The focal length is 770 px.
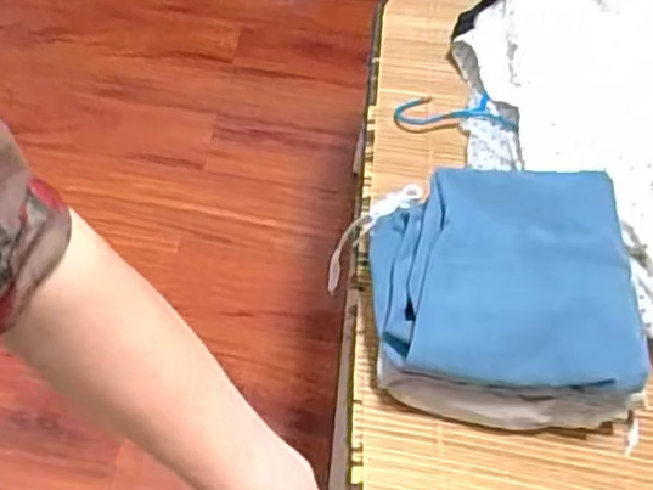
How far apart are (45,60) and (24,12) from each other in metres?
0.18

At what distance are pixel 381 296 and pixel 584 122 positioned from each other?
0.32 metres

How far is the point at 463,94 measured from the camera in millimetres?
911

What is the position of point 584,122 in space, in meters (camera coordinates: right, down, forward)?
(0.267, -0.131, 0.840)

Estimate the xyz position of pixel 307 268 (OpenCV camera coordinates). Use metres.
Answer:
(-0.033, 0.035, 1.238)

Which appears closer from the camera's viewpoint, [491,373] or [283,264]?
[491,373]

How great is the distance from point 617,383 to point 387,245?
20.9cm

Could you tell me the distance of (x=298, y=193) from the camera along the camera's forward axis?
1.32 meters

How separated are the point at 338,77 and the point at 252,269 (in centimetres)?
47.6

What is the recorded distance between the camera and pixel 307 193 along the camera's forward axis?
1320mm

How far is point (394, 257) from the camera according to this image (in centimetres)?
70.0

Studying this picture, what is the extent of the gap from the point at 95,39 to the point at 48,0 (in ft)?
0.63

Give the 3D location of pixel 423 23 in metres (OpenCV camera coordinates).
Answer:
(0.124, -0.283, 0.984)

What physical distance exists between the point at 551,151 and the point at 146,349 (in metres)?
0.56

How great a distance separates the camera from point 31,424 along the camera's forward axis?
1050 millimetres

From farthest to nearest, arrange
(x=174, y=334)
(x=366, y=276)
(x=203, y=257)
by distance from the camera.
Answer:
1. (x=203, y=257)
2. (x=366, y=276)
3. (x=174, y=334)

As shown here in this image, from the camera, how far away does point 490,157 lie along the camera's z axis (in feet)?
2.81

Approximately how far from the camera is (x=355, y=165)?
134.8 centimetres

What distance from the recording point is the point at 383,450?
65.3 centimetres

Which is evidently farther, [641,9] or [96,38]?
[96,38]

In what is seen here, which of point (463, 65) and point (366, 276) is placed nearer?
point (366, 276)

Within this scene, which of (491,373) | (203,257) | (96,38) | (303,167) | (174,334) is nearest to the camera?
(174,334)

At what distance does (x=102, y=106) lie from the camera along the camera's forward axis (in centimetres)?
139.8
